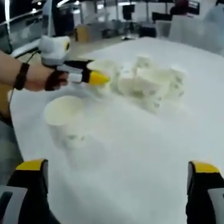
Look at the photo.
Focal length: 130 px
Is pixel 112,66 farther from the camera than pixel 148,132?
Answer:
yes
Is pixel 179,181 farther from the camera than pixel 198,139?
Answer:
no
Is pixel 157,168 farther from the camera than pixel 170,144?
Answer:
no
Depth to pixel 100,183, please. Give it in m.
Answer:
Seen from the camera, pixel 100,183 lies at a depth of 0.181 meters.
How much distance lies between pixel 100,183 and pixel 198,139, point to point in m?
Answer:
Pixel 100,183 and pixel 198,139 are 0.202 meters apart.
